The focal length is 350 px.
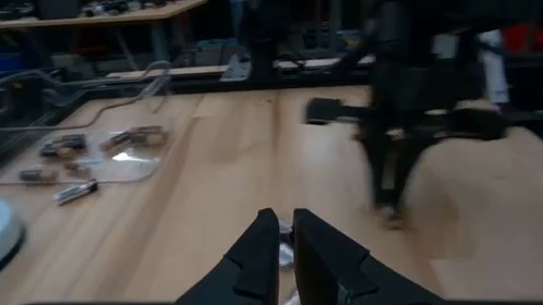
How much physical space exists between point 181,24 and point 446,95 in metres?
3.19

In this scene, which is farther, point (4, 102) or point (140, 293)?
point (4, 102)

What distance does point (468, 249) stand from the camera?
30.7cm

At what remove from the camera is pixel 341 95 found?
0.64 metres

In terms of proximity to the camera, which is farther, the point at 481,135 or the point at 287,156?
the point at 287,156

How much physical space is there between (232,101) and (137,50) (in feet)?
8.53

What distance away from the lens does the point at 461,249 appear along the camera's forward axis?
0.31m

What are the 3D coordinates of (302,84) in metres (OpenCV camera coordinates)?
(0.057, -0.129, 0.682)

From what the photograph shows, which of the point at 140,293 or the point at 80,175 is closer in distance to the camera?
the point at 140,293

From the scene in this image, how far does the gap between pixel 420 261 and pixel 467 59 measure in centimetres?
17.0

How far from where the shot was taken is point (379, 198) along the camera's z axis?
34.7cm

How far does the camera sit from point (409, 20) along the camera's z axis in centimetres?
31.4

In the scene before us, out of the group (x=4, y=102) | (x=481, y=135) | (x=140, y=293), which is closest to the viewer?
(x=140, y=293)

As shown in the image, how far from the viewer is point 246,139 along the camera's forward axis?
507 mm

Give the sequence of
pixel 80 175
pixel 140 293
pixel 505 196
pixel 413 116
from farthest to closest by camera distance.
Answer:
pixel 80 175, pixel 505 196, pixel 413 116, pixel 140 293

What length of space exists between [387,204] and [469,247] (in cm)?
7.5

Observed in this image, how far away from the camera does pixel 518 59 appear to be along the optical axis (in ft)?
2.20

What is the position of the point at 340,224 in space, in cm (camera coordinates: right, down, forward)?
(6.6, 7.0, 34.1)

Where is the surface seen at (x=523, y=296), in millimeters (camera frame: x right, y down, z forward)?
(184, 106, 266)

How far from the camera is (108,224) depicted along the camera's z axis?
1.167 feet

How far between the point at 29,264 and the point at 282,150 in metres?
0.31

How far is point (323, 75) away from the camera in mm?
677

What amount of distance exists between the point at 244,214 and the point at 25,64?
315.6cm
